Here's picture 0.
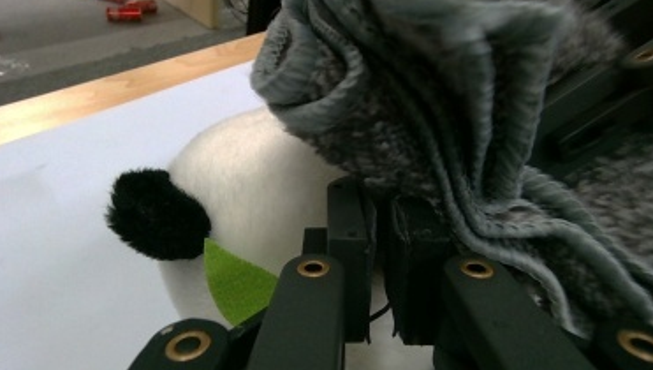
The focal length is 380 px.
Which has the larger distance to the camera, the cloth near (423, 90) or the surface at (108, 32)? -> The surface at (108, 32)
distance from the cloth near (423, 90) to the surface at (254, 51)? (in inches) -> Approx. 16.6 in
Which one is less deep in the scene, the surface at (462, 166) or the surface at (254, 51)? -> The surface at (462, 166)
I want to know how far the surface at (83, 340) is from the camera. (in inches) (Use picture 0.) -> Approx. 7.8 in
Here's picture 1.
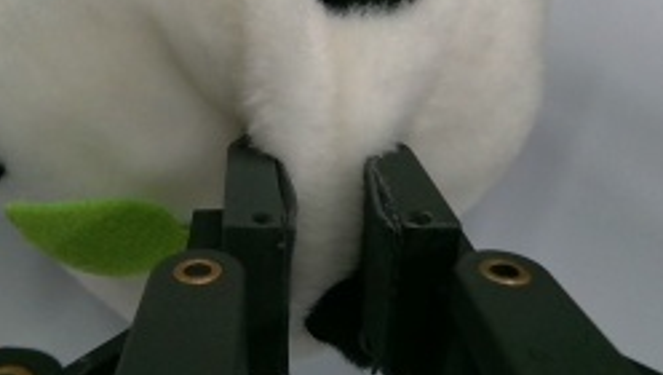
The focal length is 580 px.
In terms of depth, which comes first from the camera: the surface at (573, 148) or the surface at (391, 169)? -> The surface at (391, 169)
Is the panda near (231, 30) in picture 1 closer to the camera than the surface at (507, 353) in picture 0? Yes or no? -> No
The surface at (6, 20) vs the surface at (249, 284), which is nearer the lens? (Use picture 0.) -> The surface at (249, 284)
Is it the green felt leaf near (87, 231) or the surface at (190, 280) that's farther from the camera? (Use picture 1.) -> The green felt leaf near (87, 231)
